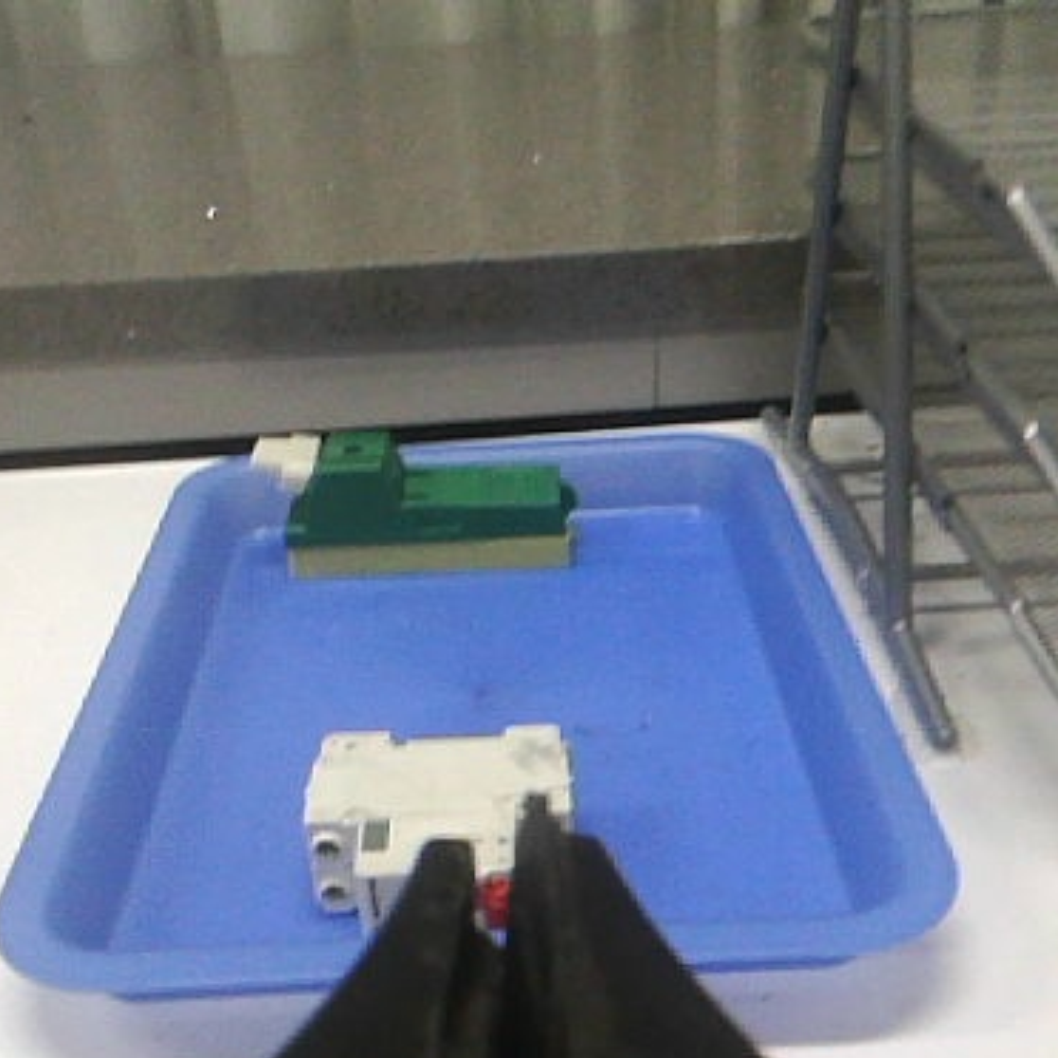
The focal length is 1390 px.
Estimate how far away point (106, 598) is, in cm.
58.9
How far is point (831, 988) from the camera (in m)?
0.382
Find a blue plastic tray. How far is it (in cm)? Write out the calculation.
Position in the image: (752, 794)
Edge pixels: (76, 731), (875, 693)
Apparent span = √((875 − 76)² + (731 − 693)²) = 800 px
True span ≈ 25.9 cm
Depth = focal length × true span / apparent span = 1390 × 25.9 / 800 = 45.0 cm
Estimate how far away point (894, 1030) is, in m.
0.369
